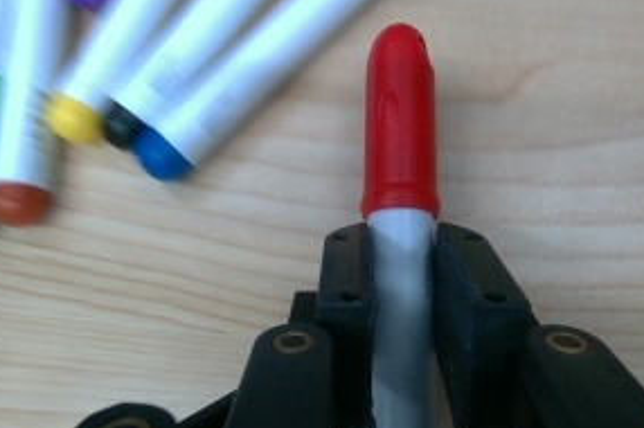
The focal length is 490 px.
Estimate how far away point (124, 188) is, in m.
0.140
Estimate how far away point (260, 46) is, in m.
0.131
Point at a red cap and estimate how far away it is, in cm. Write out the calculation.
Location: (401, 93)
Edge pixels: (365, 121), (433, 121)
Apparent size = 433 - 365 = 68 px
True size ≈ 1.4 cm
Distance = focal length * true size / apparent size = 490 * 1.4 / 68 = 10.1 cm
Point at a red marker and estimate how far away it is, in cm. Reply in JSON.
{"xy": [401, 201], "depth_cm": 9.6}
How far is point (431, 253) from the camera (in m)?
0.097
